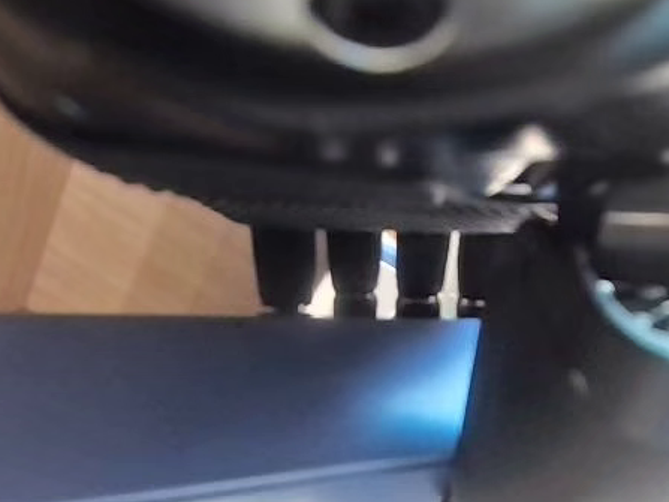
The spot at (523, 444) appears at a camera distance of 6 cm.
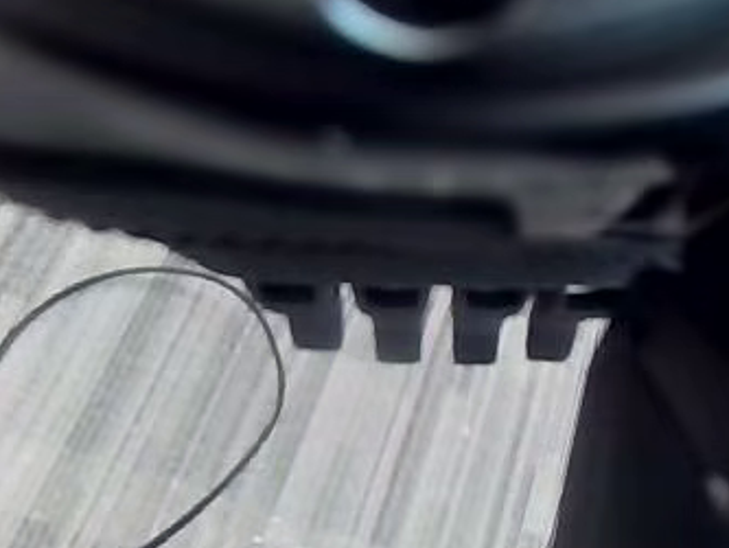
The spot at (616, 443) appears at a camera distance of 5 cm.
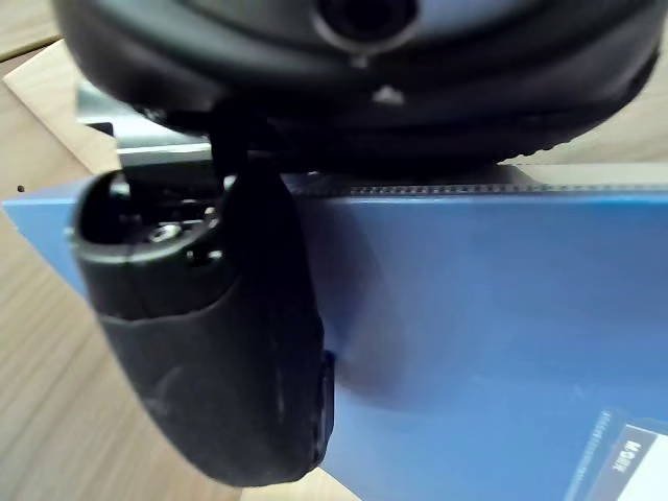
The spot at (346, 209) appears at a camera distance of 7 cm.
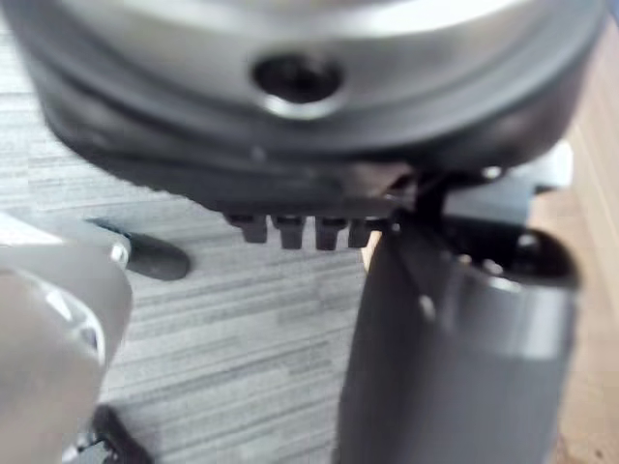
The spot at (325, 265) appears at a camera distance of 64 cm.
